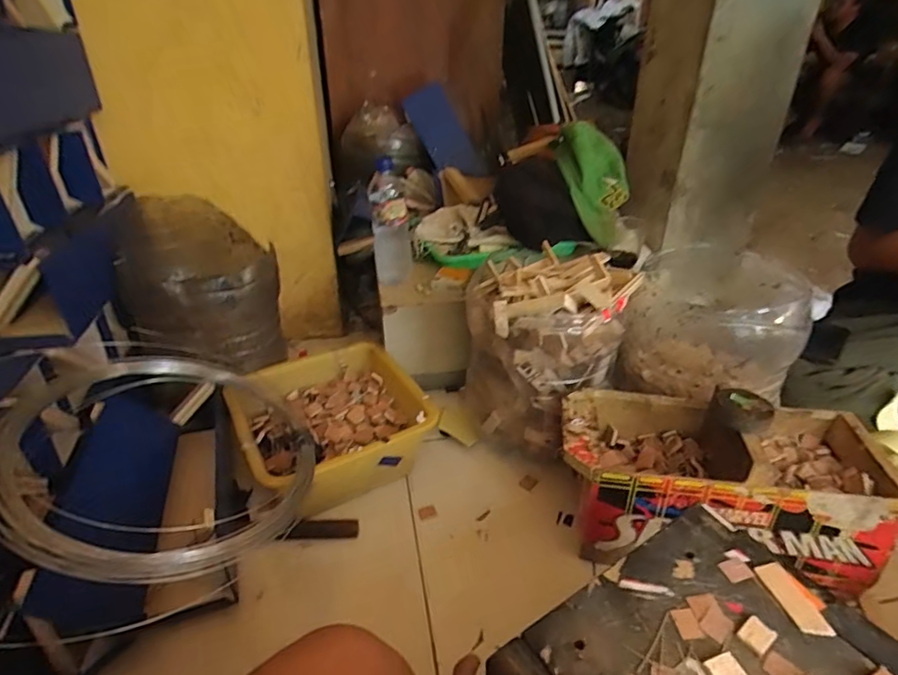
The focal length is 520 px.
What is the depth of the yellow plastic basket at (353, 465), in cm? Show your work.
Edge pixels: (245, 464), (421, 388)
Actual size ≈ 30.9 cm
Apparent size = sqrt((421 - 245)^2 + (464 - 388)^2) = 192 px
Distance from the camera = focal length * actual size / apparent size = 520 * 30.9 / 192 = 83.7 cm
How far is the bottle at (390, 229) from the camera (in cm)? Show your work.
Edge pixels: (383, 157), (396, 284)
Actual size ≈ 22.8 cm
Apparent size = sqrt((396 - 383)^2 + (284 - 157)^2) = 128 px
Distance from the camera = focal length * actual size / apparent size = 520 * 22.8 / 128 = 92.6 cm
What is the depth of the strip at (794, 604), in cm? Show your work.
Edge pixels: (768, 563), (827, 636)
Actual size ≈ 7.9 cm
Apparent size = sqrt((827 - 768)^2 + (636 - 563)^2) = 94 px
Distance from the camera = focal length * actual size / apparent size = 520 * 7.9 / 94 = 43.7 cm
